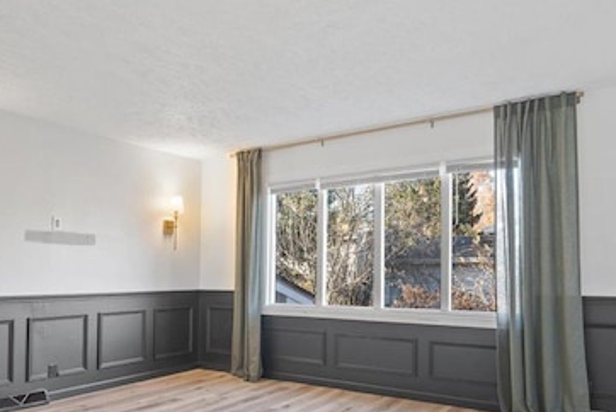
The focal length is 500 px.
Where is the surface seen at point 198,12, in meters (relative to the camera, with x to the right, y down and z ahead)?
(-0.60, -1.04, 2.90)

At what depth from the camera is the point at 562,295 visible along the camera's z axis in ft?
12.5

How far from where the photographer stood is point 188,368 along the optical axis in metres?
5.87

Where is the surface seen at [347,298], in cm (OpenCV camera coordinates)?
(42, 99, 519)

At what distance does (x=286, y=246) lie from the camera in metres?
5.72

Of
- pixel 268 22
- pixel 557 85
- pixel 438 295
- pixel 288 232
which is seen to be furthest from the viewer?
pixel 288 232

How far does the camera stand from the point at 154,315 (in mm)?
5587

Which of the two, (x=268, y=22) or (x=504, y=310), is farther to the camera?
(x=504, y=310)

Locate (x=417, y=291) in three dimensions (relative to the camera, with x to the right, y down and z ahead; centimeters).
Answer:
(106, 84, 475)

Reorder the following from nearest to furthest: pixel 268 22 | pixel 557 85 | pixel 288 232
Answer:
pixel 268 22, pixel 557 85, pixel 288 232

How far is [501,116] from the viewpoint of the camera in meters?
4.29

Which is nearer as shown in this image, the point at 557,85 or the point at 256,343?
the point at 557,85

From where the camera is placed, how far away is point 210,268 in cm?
614

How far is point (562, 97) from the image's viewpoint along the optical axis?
4.05 meters

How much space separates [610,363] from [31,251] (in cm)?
498

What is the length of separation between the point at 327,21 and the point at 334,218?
8.93 feet

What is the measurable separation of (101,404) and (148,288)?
149 centimetres

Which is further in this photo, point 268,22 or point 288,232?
point 288,232

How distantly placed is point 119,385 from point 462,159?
13.4 feet

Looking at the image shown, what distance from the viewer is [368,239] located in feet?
17.0

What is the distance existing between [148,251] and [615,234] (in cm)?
453

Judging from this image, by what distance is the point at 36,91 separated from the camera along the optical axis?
13.3ft

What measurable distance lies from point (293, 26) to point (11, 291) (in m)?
3.39
